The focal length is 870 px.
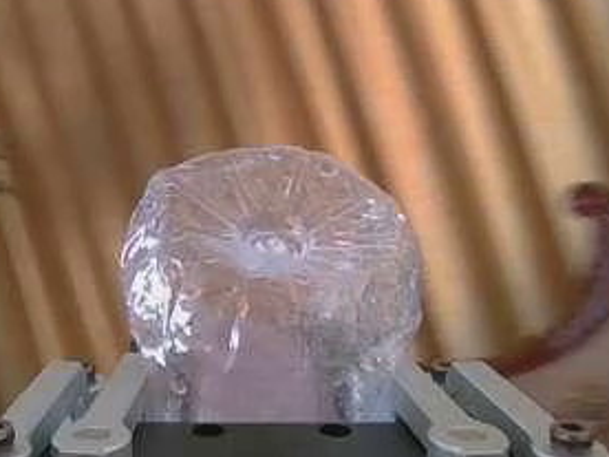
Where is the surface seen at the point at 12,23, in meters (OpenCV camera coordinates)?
(-0.886, -0.623, 2.501)

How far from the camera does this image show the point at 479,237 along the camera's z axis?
217.5 centimetres

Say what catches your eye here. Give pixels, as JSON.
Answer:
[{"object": "bottle", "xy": [274, 279]}]

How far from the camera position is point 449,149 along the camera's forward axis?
2.162 m

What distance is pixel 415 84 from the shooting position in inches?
84.91

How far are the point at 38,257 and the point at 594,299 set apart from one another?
1654mm

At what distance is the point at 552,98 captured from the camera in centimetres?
204.1

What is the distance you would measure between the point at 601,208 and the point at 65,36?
159.3cm

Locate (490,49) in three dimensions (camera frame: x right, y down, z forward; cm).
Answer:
(44.0, -43.0, 208.9)

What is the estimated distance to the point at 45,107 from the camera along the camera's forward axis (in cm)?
250.8

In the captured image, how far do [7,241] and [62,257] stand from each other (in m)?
0.199

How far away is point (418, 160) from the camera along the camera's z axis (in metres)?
2.179

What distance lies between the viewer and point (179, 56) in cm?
235.5

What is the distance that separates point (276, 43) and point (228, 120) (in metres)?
0.251

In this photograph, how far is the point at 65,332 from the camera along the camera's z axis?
260.6cm
